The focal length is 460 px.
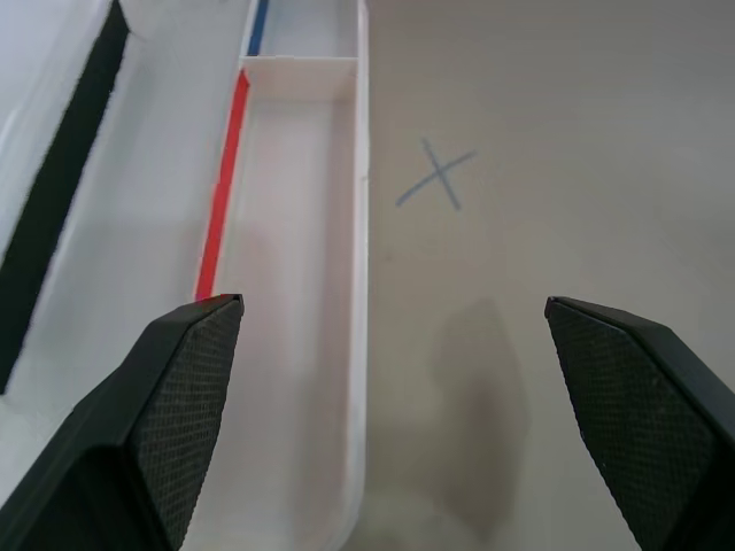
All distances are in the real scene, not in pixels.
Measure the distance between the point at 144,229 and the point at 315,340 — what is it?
0.058 metres

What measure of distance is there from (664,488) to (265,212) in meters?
0.113

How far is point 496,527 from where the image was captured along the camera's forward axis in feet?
0.325

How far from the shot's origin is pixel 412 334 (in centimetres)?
11.9

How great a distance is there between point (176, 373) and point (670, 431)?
7.2 cm

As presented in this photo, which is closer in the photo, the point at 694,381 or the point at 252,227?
the point at 694,381

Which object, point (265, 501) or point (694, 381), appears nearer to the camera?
point (694, 381)

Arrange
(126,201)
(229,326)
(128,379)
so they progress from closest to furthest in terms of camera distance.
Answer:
(128,379) < (229,326) < (126,201)

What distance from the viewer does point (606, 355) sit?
0.260ft

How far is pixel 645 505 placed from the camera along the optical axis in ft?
0.222

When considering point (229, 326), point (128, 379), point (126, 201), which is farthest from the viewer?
point (126, 201)

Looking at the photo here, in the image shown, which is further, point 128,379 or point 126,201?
point 126,201

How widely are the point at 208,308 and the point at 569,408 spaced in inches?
3.42

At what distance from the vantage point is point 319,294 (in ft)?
0.405

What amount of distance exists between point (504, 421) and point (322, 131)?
102mm

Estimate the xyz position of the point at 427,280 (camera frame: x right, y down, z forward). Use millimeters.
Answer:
(17, 1, 126)

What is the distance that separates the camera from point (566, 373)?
0.092 meters

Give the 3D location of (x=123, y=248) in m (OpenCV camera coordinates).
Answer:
(-0.066, -0.008, 0.122)

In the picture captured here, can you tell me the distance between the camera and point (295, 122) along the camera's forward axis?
0.148m

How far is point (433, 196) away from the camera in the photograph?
0.458ft

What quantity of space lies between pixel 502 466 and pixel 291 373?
0.055 m

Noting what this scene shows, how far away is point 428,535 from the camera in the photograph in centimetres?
9.8

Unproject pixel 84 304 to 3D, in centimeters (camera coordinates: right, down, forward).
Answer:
(-7.2, 0.7, 11.4)
